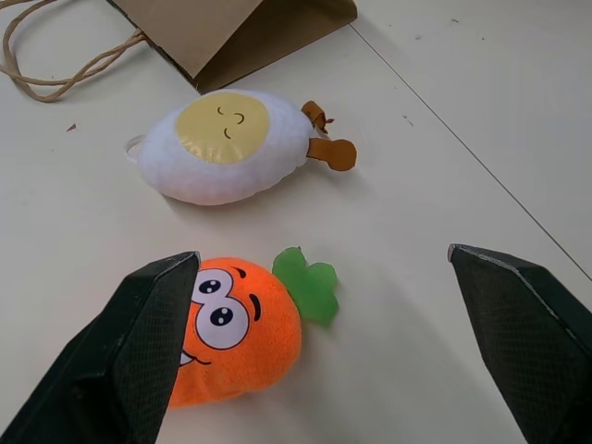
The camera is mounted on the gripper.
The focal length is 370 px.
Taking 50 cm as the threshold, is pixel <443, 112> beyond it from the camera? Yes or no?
No
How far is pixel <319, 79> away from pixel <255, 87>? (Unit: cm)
Around 4.8 cm, point to point.
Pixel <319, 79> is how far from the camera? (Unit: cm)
Approximately 26.9 cm.
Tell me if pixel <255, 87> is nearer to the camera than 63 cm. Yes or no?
Yes
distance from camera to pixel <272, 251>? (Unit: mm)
Depth: 206 mm.
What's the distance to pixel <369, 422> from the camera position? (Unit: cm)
It's roughly 16.8 cm from the lens.
